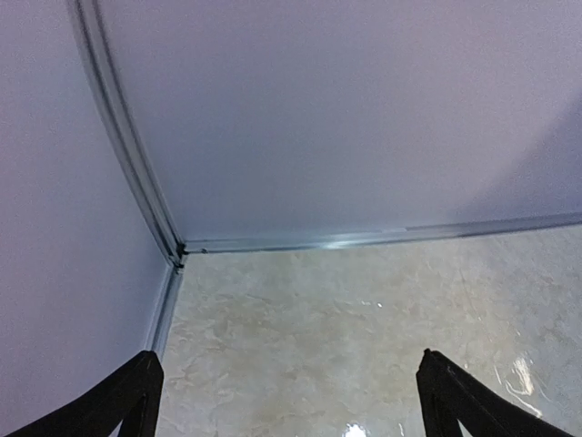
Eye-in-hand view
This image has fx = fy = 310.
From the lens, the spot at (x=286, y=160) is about 42.1 cm away.
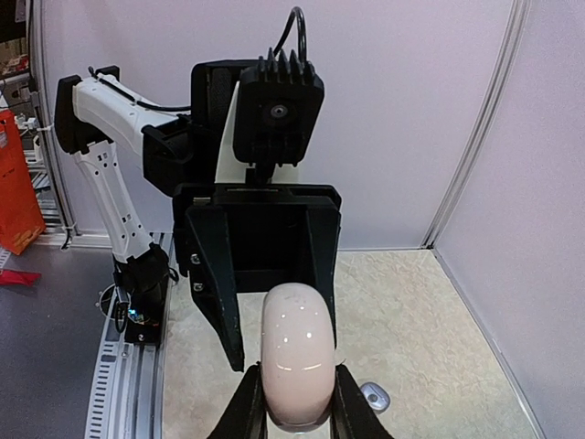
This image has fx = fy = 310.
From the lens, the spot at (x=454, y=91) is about 63.7 cm away.
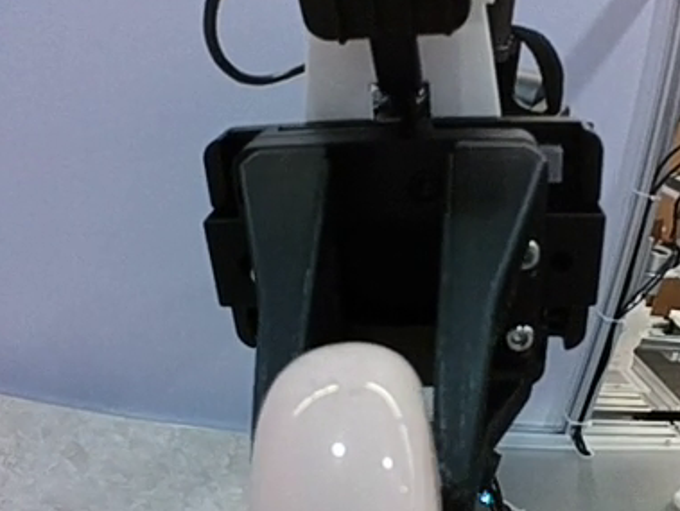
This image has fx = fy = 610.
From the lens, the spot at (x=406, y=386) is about 6.8 cm away.
